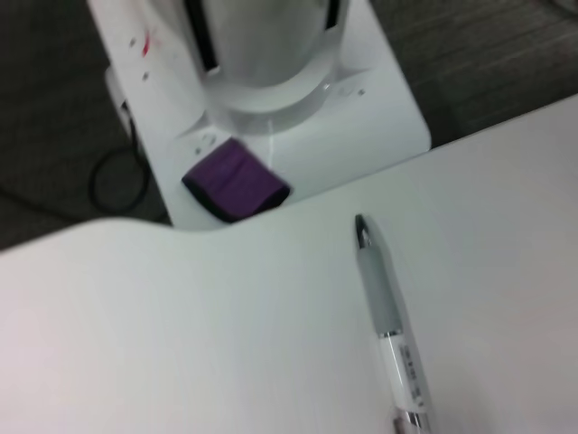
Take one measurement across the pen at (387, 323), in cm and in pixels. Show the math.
Real size ≈ 1.1 cm
Endpoints: (375, 327), (400, 320)
Size in the image = sqrt((400 - 375)^2 + (327 - 320)^2) = 26 px
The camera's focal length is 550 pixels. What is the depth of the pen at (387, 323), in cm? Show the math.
Depth = focal length * real size / size in the image = 550 * 1.1 / 26 = 23.3 cm
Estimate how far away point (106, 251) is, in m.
0.25
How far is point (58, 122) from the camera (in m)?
1.08
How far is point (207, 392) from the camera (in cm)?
23.9
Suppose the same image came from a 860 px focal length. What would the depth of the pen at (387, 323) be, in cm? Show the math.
Depth = focal length * real size / size in the image = 860 * 1.1 / 26 = 36.4 cm
